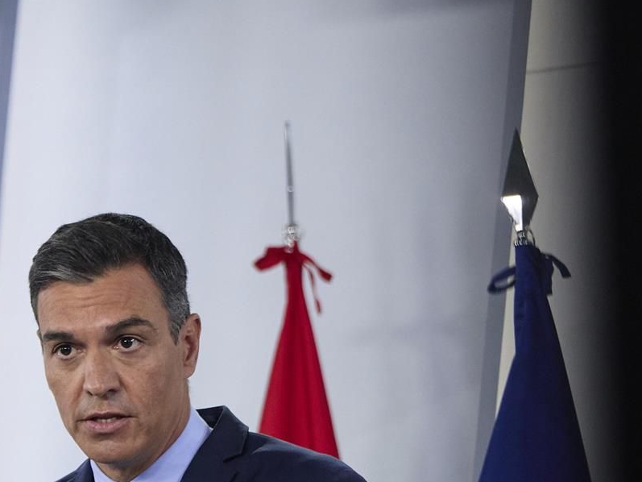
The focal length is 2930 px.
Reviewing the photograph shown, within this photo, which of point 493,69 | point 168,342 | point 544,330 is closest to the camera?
point 168,342

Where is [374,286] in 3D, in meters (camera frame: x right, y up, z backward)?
(0.16, -0.13, -8.48)

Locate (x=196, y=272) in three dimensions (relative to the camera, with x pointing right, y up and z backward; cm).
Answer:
(-38, -9, -887)

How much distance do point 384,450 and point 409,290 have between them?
47 cm

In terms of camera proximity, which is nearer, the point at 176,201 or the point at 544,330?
the point at 544,330

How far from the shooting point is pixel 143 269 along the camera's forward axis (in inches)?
188

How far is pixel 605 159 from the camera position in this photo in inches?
328

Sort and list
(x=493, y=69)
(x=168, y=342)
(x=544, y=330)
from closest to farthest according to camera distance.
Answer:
(x=168, y=342) → (x=544, y=330) → (x=493, y=69)

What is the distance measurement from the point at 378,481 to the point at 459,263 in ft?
2.15

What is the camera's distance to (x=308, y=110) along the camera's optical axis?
8.86m

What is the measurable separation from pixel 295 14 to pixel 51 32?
92cm

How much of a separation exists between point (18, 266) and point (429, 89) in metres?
1.52

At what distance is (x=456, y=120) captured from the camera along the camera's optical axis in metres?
8.50

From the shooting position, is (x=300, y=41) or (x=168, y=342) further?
(x=300, y=41)

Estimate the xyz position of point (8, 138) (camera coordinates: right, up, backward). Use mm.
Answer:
(-1005, 331, -9394)

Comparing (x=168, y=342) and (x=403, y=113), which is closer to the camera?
(x=168, y=342)

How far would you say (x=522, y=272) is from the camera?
726cm

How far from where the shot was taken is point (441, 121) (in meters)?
8.53

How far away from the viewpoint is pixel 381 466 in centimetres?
826

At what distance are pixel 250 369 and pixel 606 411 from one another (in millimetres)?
1299

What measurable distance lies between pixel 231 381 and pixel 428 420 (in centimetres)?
75

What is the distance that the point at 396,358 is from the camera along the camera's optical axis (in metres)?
8.35

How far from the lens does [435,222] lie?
8.41 m
